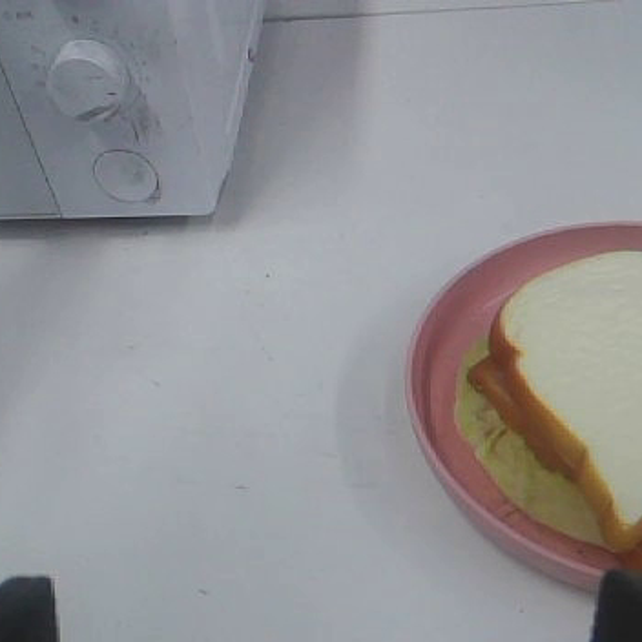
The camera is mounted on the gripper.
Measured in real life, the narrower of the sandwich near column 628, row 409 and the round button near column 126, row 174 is the round button.
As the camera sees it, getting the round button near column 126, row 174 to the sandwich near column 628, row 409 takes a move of 23.3 cm right, 13.0 cm down and 13.9 cm back.
